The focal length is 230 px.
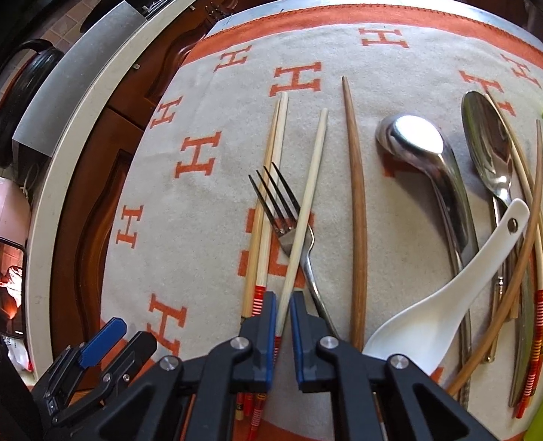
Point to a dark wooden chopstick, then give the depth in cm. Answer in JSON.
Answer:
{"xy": [358, 213], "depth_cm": 12.2}

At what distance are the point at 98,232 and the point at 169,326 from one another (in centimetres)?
24.8

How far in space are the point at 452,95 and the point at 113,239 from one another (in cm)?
36.2

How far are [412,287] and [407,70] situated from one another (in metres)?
0.17

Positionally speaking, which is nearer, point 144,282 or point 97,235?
point 144,282

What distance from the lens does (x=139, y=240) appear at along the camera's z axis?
7.81 inches

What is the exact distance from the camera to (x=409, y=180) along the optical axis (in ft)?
0.38

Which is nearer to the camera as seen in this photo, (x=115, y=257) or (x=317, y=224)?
(x=317, y=224)

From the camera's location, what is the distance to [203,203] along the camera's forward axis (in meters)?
0.17

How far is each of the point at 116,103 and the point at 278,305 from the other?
389mm

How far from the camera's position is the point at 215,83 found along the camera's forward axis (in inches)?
8.77

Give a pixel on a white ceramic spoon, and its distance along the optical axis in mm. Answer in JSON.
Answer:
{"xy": [450, 291], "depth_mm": 82}

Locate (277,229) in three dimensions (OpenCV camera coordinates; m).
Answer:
(0.004, 0.006, 0.140)

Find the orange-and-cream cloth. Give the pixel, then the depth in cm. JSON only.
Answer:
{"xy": [206, 242], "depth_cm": 16.2}

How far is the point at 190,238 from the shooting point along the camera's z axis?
0.17m

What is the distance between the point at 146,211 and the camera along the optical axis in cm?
20.5

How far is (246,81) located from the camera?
20.1 centimetres

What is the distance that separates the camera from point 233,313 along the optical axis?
13.8 centimetres

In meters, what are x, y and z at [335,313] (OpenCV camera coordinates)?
(0.035, 0.050, 0.114)

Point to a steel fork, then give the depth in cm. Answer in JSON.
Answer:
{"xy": [289, 224], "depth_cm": 13.9}

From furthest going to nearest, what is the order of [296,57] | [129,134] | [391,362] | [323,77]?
[129,134], [296,57], [323,77], [391,362]
